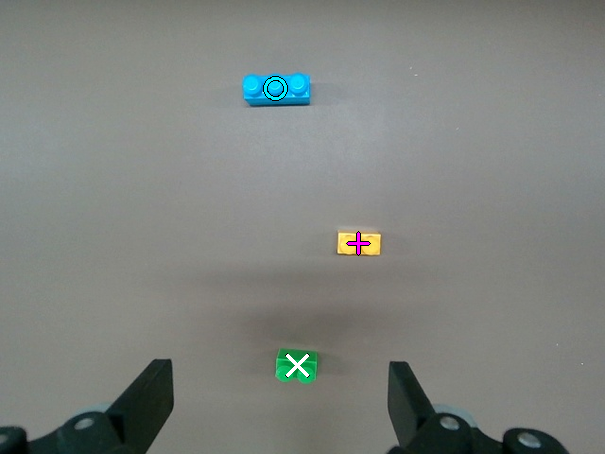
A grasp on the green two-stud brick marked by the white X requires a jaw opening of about 6.4 cm.
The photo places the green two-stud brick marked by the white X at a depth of 56.1 cm.
